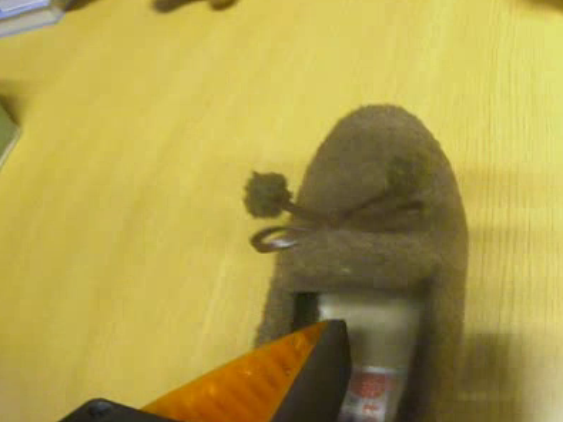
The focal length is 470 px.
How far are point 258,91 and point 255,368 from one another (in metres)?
0.28

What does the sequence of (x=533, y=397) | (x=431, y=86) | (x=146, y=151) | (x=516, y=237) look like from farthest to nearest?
(x=146, y=151) → (x=431, y=86) → (x=516, y=237) → (x=533, y=397)

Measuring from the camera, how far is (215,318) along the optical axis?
0.27 metres

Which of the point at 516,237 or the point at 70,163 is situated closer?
the point at 516,237

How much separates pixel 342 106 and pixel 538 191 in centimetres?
15.3

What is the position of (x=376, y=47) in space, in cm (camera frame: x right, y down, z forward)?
(7.1, -15.0, 35.0)

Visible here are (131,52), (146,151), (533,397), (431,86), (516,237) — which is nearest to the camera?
(533,397)

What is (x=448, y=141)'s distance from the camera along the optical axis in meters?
0.28

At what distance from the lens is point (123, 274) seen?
1.003 ft

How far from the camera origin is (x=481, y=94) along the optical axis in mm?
294

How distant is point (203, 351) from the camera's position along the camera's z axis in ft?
0.86

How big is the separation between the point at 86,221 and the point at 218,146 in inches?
4.93

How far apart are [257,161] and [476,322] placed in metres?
0.18

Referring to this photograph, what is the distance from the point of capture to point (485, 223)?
0.25 meters

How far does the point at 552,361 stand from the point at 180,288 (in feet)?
0.71

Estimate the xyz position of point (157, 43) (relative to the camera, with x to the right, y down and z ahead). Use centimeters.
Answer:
(-13.7, -17.9, 43.5)

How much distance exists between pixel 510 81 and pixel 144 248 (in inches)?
11.43

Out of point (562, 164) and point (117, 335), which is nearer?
point (562, 164)

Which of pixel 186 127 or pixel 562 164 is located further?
pixel 186 127

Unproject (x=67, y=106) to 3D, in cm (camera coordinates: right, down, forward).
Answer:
(-22.2, -10.2, 42.2)

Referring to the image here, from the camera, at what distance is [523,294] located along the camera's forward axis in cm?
22.0

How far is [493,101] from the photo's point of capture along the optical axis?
0.29m

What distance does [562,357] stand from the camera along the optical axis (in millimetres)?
197
